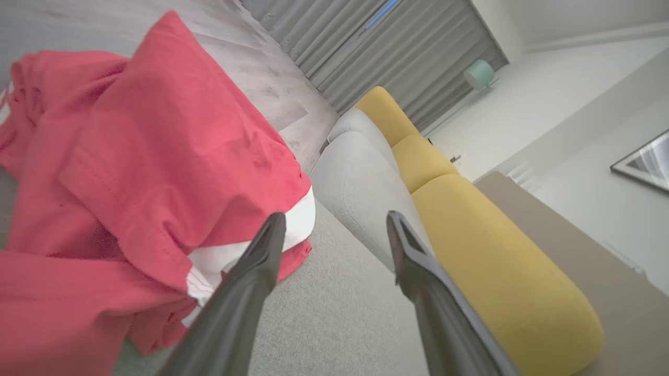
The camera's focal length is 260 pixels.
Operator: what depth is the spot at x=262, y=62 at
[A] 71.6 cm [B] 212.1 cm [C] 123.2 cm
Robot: [B] 212.1 cm
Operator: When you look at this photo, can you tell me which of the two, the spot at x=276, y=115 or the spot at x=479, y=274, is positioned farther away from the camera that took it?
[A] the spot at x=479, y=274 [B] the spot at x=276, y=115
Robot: [B] the spot at x=276, y=115
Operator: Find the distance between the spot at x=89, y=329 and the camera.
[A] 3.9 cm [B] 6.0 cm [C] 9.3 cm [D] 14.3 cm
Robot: [C] 9.3 cm
